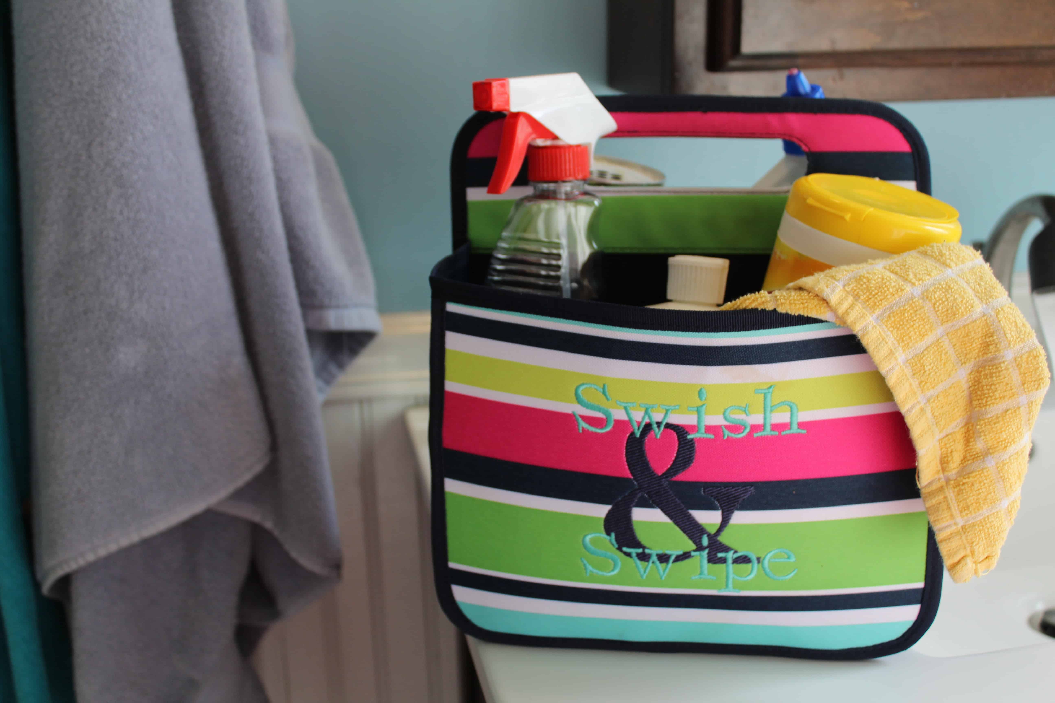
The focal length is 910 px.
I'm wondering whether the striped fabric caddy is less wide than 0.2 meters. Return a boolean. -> False
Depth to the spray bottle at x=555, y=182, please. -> About 0.514 meters.
